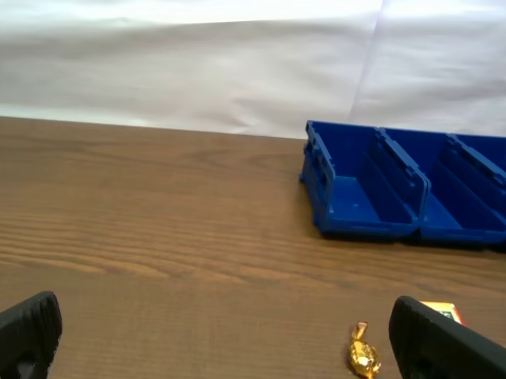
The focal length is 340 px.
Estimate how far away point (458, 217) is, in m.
0.424
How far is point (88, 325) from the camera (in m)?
0.273
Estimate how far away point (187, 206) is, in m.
0.419
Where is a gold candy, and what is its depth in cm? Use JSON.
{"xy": [365, 361], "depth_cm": 24.9}
